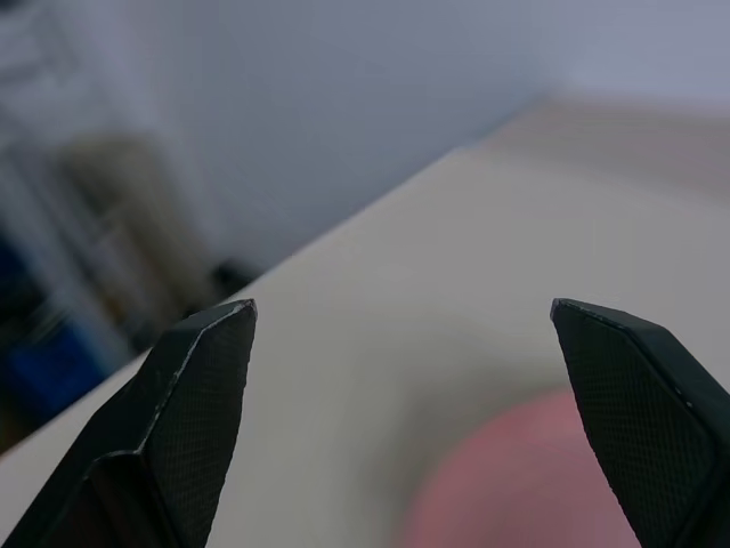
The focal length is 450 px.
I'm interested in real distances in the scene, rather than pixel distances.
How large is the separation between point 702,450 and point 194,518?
0.237ft

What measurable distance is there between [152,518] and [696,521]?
0.074 metres

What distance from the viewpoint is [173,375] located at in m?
0.065

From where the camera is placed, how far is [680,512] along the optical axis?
6.2 centimetres

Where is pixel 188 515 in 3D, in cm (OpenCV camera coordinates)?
(-2.6, 3.5, 6.6)

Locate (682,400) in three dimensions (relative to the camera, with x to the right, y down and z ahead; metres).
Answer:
(0.044, 0.017, 0.061)

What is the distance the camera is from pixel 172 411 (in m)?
0.063

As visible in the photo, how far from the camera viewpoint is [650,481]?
0.068m

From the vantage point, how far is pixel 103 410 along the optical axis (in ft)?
0.199

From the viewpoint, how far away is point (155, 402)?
6.1 cm

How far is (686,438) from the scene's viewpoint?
0.200 feet

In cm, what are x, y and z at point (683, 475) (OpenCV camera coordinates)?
(4.4, 2.7, 6.1)

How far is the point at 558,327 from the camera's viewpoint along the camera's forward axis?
0.329 ft

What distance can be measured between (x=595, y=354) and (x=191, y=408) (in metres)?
0.071

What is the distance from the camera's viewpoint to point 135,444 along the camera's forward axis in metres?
0.056
